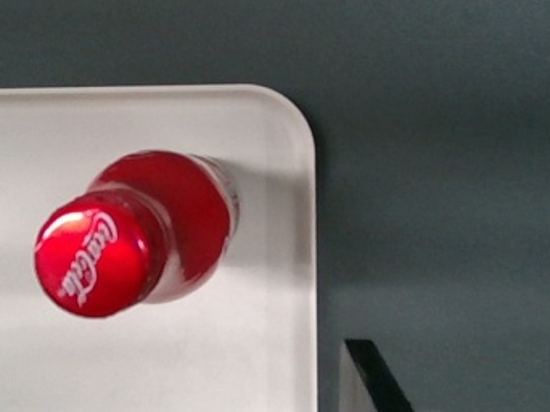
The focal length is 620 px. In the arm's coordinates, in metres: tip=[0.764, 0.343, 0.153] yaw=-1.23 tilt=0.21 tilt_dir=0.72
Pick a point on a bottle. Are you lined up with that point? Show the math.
Bottle: pixel (147, 234)
Spot straight below the gripper: (202, 265)
Error right in the image ≈ -0.003 m
Error up in the image ≈ 0.029 m
Image right, in the arm's axes = (cos(yaw), sin(yaw)) = (cos(-1.23), sin(-1.23)) = (0.334, -0.942)
Image up, in the arm's axes = (-sin(yaw), cos(yaw)) = (0.942, 0.334)
Move = error right · image right + error up · image up = -0.003 · (0.334, -0.942) + 0.029 · (0.942, 0.334) = (0.026, 0.013) m
Goal = tip + move = (0.764, 0.343) + (0.026, 0.013) = (0.790, 0.356) m
Distance to move = √(0.026² + 0.013²) = 0.029 m
Lined up (within 0.02 m)? 0.029 ≥ 0.02, so no
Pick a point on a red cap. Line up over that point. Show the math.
Red cap: pixel (100, 250)
Spot straight below the gripper: (202, 265)
Error right in the image ≈ -0.013 m
Error up in the image ≈ 0.025 m
Image right, in the arm's axes = (cos(yaw), sin(yaw)) = (cos(-1.23), sin(-1.23)) = (0.334, -0.942)
Image up, in the arm's axes = (-sin(yaw), cos(yaw)) = (0.942, 0.334)
Move = error right · image right + error up · image up = -0.013 · (0.334, -0.942) + 0.025 · (0.942, 0.334) = (0.019, 0.021) m
Goal = tip + move = (0.764, 0.343) + (0.019, 0.021) = (0.783, 0.364) m
Distance to move = √(0.019² + 0.021²) = 0.028 m
Lined up to begin with (within 0.02 m)? 0.028 ≥ 0.02, so no
